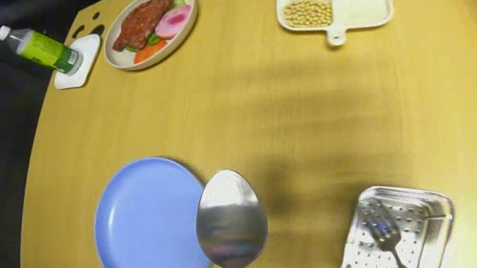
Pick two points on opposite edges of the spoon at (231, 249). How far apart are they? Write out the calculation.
True span ≈ 3.0 cm
Edge pixels: (208, 258), (267, 236)
Span in pixels = sqrt((267 - 208)^2 + (258 - 236)^2) = 63 px
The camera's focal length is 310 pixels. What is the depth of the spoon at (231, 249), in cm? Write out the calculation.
Depth = focal length * true span / span in pixels = 310 * 3.0 / 63 = 14.8 cm
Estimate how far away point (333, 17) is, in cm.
34.3
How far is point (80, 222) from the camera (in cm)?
49.3
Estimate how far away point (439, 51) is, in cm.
28.7
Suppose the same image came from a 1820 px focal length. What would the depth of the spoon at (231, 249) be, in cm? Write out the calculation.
Depth = focal length * true span / span in pixels = 1820 * 3.0 / 63 = 86.7 cm
